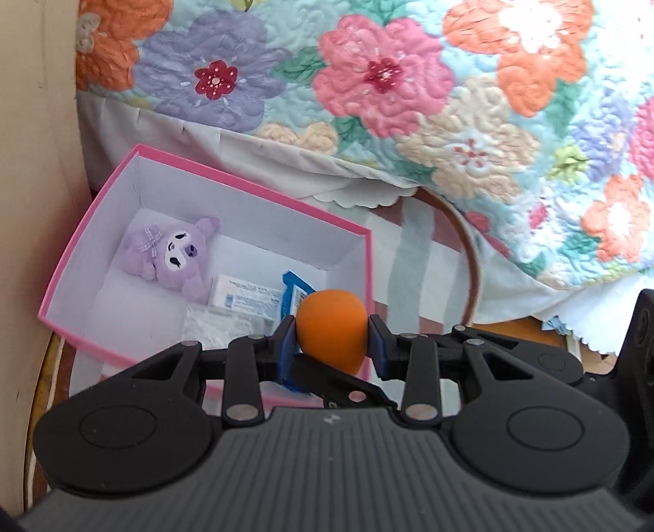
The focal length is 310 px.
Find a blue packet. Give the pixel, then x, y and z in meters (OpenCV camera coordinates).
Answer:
[292, 291], at (-0.039, 0.041, 0.326)

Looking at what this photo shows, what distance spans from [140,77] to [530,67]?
14.78 inches

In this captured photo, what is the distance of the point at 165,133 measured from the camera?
0.932 ft

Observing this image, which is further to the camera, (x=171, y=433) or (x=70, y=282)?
(x=70, y=282)

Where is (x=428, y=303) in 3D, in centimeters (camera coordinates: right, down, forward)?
(16.4, 8.5, 48.3)

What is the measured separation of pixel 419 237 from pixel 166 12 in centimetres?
46.7

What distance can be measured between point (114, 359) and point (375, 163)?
0.369 m

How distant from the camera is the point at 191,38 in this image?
205 mm

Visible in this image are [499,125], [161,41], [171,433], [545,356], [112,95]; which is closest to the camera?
[171,433]

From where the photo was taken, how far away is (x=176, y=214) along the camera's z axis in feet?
1.136

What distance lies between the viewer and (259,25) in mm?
225

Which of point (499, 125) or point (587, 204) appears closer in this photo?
point (499, 125)

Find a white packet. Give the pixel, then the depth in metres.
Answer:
(245, 299), 0.327 metres

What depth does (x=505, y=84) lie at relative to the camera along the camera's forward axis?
9.11 inches

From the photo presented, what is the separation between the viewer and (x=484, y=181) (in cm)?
32.9

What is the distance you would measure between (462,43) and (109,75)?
0.345 meters

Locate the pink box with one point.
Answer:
[61,287]

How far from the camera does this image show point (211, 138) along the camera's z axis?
30.6 centimetres

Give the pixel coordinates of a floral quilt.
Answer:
(409, 82)

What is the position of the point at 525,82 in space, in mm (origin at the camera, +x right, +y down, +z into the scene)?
(193, -167, 220)

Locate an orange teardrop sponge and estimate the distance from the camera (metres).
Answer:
(331, 327), 0.136 metres

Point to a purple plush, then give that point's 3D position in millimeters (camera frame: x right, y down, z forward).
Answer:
(172,258), at (-166, 6, 294)

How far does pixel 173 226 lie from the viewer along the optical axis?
0.319 metres
